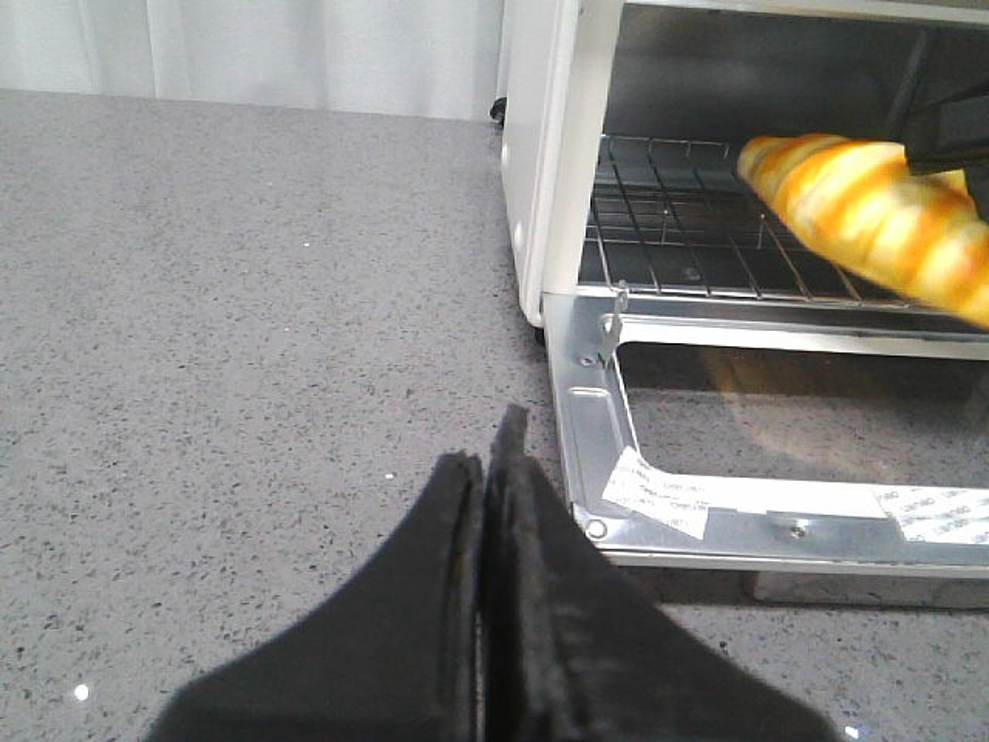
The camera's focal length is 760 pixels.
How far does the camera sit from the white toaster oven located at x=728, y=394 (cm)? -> 39.6 cm
